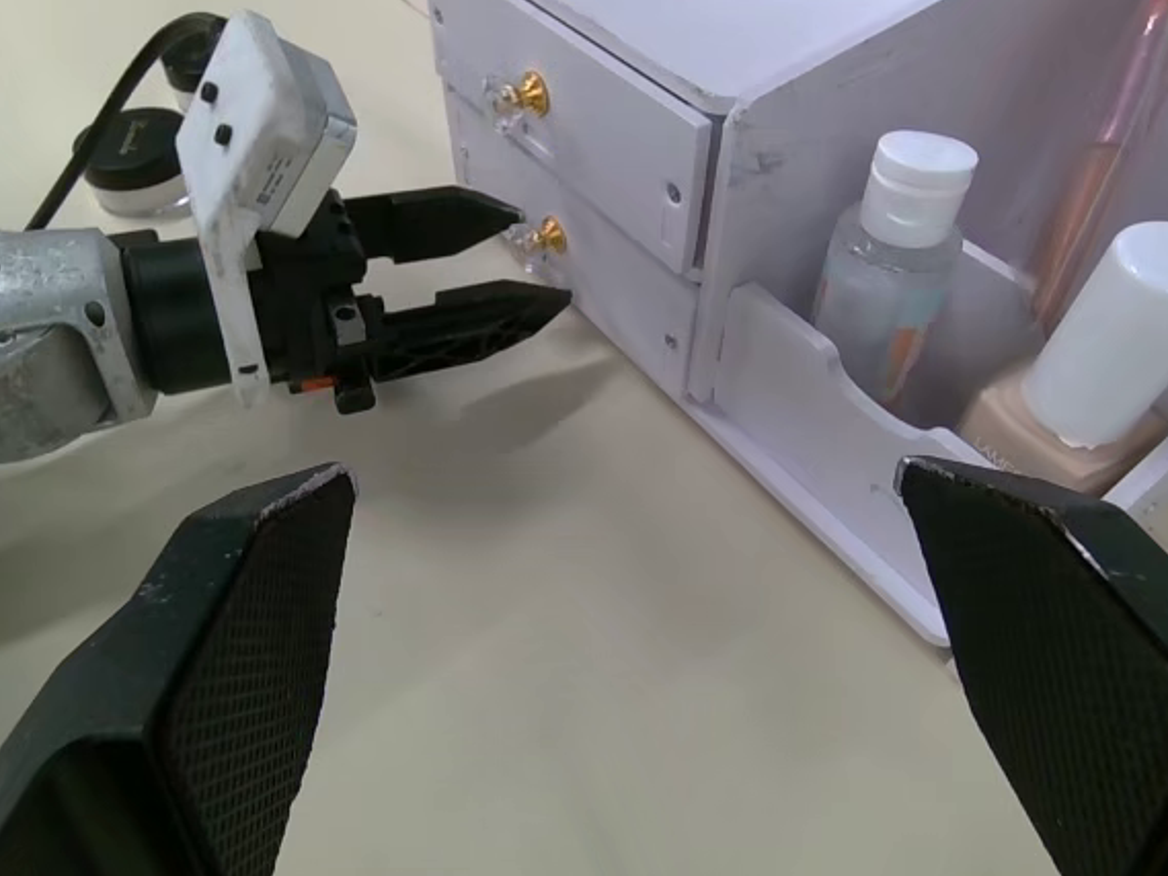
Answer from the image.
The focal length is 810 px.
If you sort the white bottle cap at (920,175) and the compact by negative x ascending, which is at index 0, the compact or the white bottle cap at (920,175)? The white bottle cap.
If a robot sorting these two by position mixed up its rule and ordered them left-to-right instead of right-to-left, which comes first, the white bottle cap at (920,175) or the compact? The compact.
